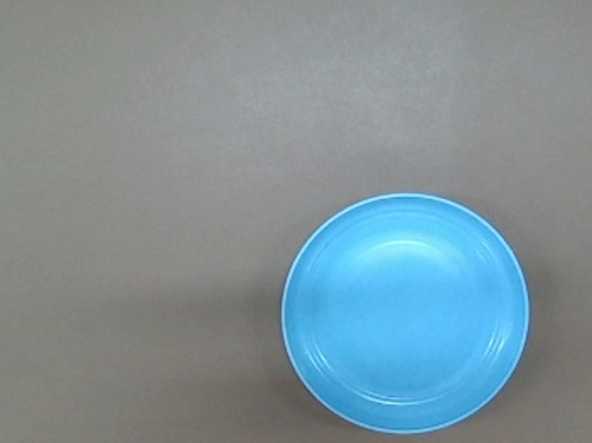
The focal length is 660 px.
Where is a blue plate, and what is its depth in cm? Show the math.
Location: (407, 295)
Edge pixels: (282, 313), (528, 313)
Size in pixels = 528 - 282 = 246 px
True size: about 19.7 cm
Depth = focal length * true size / size in pixels = 660 * 19.7 / 246 = 52.9 cm
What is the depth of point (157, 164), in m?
0.531
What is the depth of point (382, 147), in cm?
52.6
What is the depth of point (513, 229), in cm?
53.5
